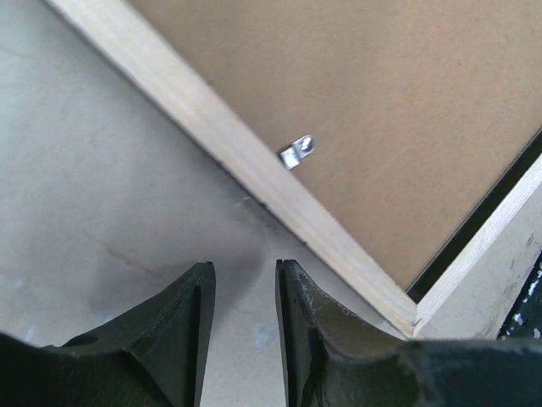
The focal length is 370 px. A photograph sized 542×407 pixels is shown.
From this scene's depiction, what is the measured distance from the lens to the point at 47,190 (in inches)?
4.69

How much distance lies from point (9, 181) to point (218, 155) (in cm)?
6.7

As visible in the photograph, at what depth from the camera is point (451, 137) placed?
0.175 metres

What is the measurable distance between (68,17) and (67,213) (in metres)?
0.062

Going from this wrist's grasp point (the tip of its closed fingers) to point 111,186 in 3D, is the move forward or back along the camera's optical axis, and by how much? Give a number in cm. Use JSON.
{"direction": "back", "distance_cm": 2.1}

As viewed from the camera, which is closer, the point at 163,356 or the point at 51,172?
the point at 163,356

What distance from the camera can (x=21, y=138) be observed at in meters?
0.112

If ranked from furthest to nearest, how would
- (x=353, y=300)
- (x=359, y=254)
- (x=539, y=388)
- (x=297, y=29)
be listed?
1. (x=353, y=300)
2. (x=359, y=254)
3. (x=297, y=29)
4. (x=539, y=388)

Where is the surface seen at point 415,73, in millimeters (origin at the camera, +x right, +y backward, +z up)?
(63, -158, 56)

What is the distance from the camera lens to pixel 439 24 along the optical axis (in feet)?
0.522

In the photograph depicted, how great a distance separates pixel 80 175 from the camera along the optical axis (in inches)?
4.80

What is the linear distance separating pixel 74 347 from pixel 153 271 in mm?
77

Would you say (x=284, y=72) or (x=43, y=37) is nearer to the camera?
(x=43, y=37)

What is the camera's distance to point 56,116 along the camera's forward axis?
115mm

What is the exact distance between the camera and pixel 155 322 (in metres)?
0.082

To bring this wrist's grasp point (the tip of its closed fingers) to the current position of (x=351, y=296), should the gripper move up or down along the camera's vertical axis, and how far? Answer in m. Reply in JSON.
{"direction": "down", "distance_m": 0.020}

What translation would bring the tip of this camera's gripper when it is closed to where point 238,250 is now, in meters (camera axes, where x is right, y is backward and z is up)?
(-0.004, -0.005, 0.007)

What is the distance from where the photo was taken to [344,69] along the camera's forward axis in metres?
0.142

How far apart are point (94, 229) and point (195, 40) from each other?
74 millimetres

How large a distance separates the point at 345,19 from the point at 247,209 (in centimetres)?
8.3

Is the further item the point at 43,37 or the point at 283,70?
the point at 283,70

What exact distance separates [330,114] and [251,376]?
0.127 meters

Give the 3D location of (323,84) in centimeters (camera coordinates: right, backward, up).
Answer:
(2.0, -14.0, 4.6)

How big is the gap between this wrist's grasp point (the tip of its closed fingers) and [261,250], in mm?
13

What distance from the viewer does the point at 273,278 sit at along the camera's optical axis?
16.4cm

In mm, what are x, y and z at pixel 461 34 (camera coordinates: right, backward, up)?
(86, -165, 76)

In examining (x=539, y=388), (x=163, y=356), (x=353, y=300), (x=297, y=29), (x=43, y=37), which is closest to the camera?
(x=539, y=388)
